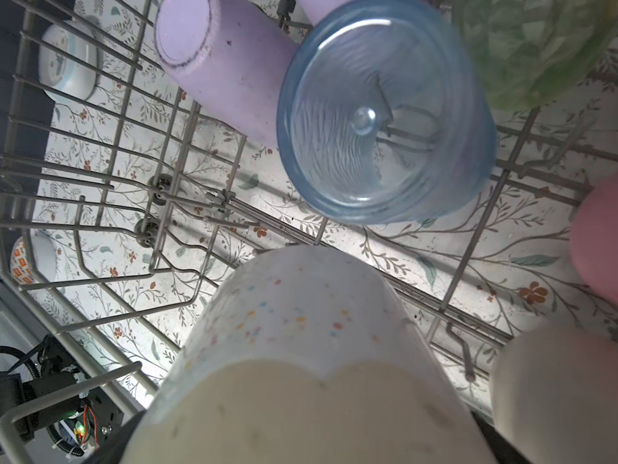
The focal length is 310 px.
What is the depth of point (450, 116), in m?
0.09
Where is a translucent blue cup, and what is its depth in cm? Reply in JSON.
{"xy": [386, 133], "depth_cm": 10.1}
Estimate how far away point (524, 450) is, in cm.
12.5
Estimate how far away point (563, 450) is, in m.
0.11
